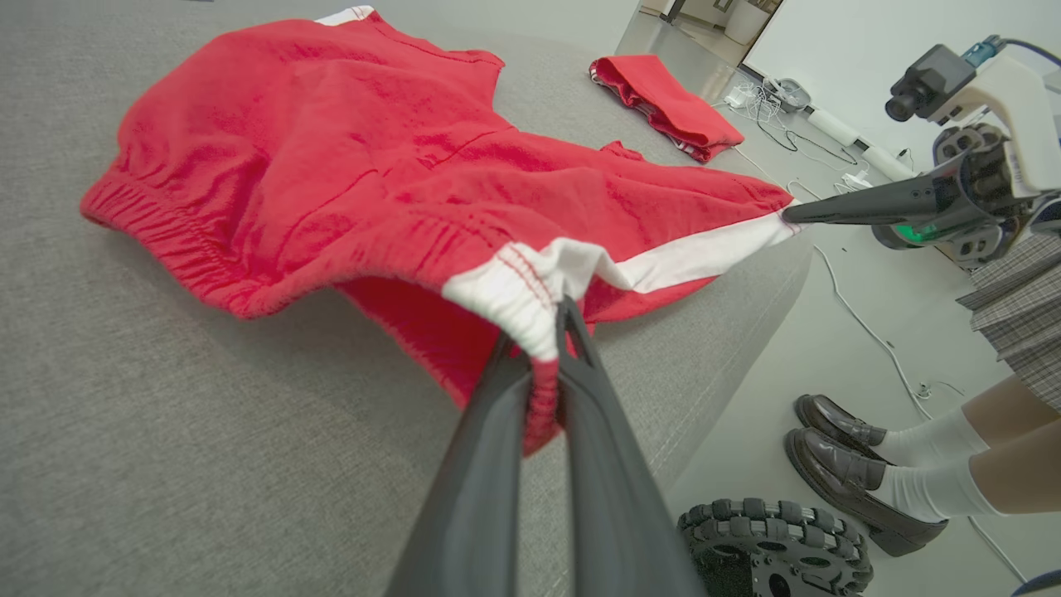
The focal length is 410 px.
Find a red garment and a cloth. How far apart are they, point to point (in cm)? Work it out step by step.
Red garment: pixel (322, 167), depth ≈ 17.3 cm
Cloth: pixel (635, 75), depth ≈ 47.6 cm
Difference across the image ≈ 28.7 cm
Depth difference = 47.6 - 17.3 = 30.3 cm
Straight-line distance = √(difference across the image² + depth difference²) = √(28.7² + 30.3²) = 41.7 cm
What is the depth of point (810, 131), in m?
2.755
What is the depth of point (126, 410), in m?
0.118
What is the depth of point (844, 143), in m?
2.836
